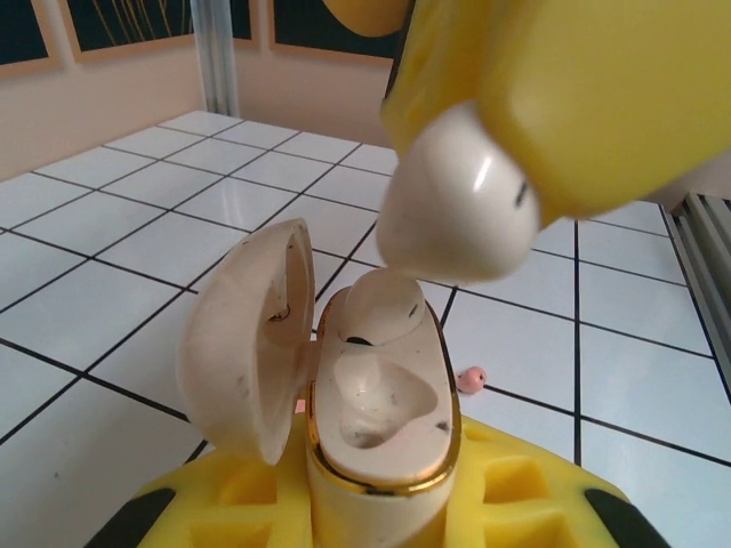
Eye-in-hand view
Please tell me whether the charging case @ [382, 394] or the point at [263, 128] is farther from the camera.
the point at [263, 128]

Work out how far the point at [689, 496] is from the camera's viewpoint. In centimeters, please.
about 24.6 centimeters

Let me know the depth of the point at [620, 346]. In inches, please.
about 13.4 inches

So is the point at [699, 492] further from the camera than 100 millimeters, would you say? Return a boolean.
true

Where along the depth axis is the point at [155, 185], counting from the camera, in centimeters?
about 51.0 centimeters

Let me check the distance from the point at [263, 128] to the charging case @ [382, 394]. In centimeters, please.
about 68.7 centimeters

